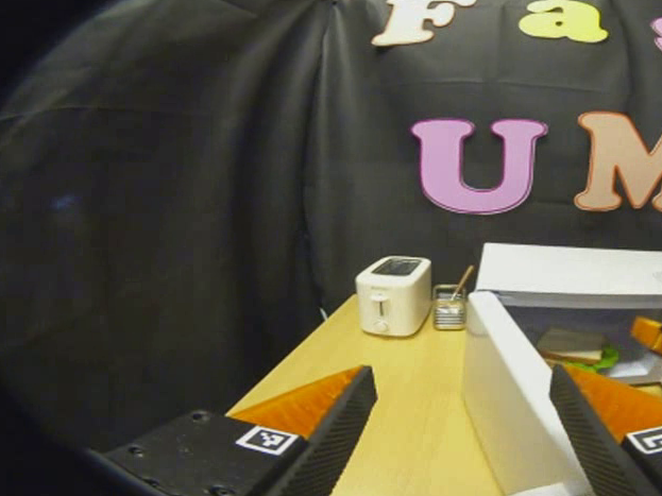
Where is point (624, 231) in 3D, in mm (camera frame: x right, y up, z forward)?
(709, 50, 604)

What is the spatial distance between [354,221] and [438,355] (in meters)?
0.469

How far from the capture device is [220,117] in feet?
2.348

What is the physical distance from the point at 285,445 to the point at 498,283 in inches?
16.22

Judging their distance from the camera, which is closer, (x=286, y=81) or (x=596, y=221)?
(x=596, y=221)

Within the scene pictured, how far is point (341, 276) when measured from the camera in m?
1.022

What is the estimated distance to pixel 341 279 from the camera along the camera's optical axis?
3.369 feet

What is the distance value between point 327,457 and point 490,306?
0.314 m

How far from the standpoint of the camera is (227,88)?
0.704 metres

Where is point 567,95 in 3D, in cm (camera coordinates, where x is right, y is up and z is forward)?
(52.9, 43.8, 59.2)

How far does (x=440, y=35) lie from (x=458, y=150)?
1.155 ft

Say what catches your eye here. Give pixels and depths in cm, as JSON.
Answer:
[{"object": "wooden table", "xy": [412, 430], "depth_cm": 42.7}, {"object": "white toaster", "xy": [393, 295], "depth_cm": 68.7}, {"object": "white microwave", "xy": [603, 276], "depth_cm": 38.3}, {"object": "stick", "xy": [463, 279], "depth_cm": 79.3}]

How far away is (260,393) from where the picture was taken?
1.852ft

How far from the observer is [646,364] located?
0.351m

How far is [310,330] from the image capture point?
1.070 meters

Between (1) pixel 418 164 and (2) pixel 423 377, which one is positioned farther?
(1) pixel 418 164

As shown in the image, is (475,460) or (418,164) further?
(418,164)

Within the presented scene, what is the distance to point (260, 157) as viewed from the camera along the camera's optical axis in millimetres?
840
